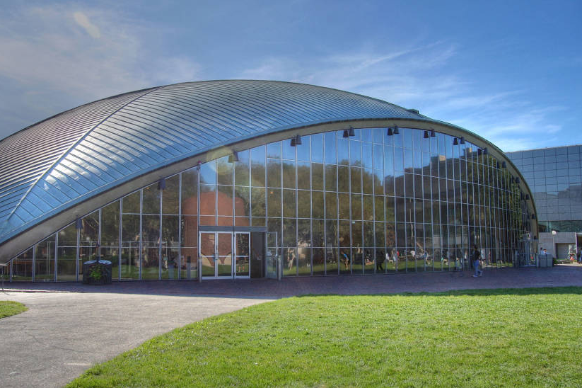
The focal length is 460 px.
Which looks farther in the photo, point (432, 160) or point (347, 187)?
point (432, 160)

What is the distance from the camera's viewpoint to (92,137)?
23.1m

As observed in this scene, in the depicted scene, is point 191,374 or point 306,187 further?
point 306,187

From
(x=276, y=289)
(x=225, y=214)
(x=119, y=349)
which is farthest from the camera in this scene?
(x=225, y=214)

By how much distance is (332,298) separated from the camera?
13469 millimetres

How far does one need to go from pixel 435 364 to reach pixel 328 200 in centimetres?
2119

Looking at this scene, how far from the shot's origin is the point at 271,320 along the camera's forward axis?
942cm

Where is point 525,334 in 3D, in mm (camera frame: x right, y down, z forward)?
(3918, 2350, 7855)

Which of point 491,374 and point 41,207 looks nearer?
point 491,374

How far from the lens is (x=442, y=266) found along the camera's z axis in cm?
3322

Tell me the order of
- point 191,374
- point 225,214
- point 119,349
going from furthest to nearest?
point 225,214 → point 119,349 → point 191,374

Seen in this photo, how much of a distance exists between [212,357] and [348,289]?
1181cm

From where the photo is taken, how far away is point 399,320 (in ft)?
30.6

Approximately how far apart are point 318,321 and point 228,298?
632cm

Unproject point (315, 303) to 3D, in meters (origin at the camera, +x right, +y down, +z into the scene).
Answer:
(0.63, 2.90, 12.18)

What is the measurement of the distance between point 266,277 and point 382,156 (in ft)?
39.6

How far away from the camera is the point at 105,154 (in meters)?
21.7

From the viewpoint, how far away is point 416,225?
1249 inches

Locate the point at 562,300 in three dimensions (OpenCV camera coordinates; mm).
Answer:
(7299, 2872, 12727)

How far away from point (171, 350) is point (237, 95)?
949 inches

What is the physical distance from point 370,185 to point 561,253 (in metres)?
63.5

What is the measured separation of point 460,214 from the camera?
35972 mm

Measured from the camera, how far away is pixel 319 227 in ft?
86.8
